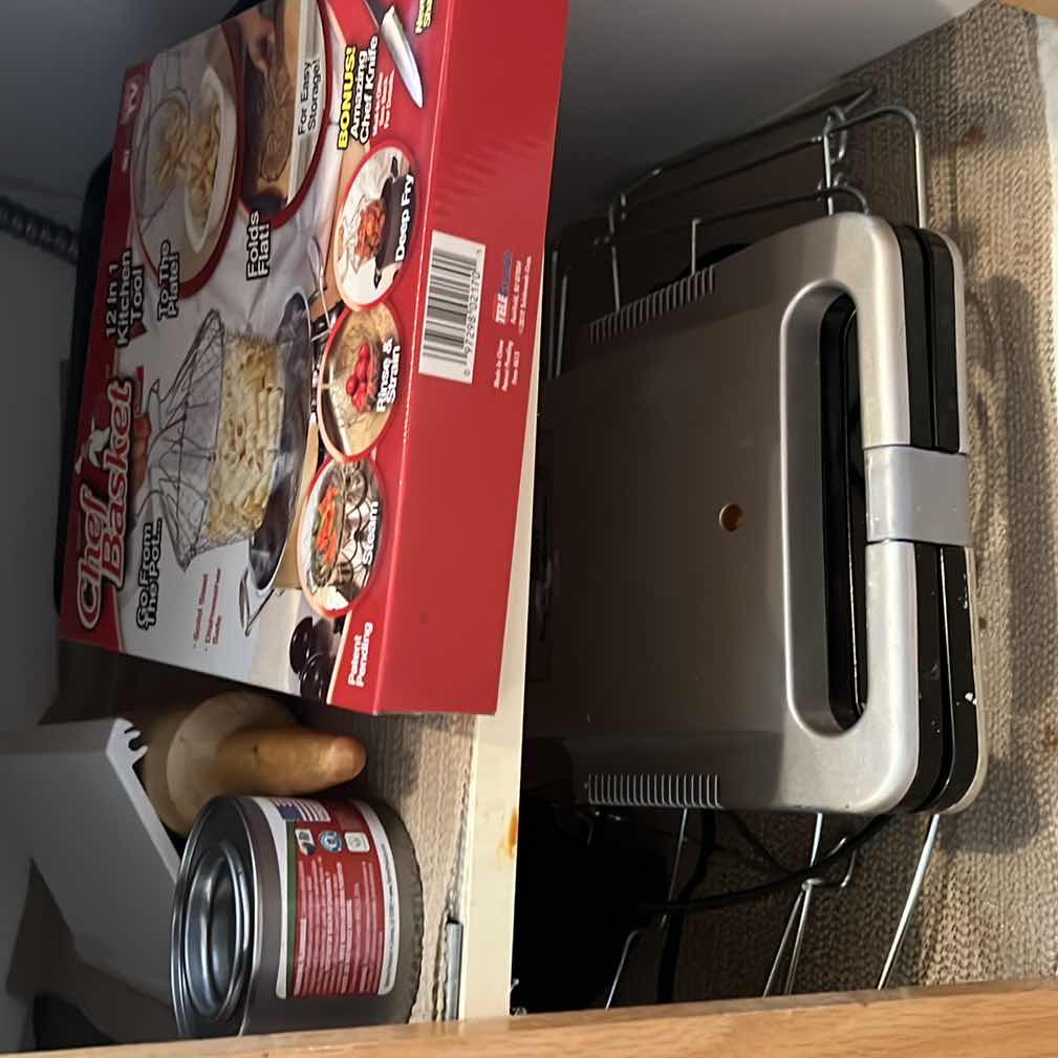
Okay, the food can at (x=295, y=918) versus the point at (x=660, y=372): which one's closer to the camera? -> the food can at (x=295, y=918)
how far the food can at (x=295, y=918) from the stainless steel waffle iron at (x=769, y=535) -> approximately 23.5 cm
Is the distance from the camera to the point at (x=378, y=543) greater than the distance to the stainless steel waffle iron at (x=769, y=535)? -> nope
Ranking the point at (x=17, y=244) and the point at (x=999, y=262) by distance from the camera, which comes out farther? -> the point at (x=17, y=244)
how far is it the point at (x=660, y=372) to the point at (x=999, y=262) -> approximately 14.7 cm
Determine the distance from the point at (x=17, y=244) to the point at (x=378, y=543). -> approximately 53.8 cm
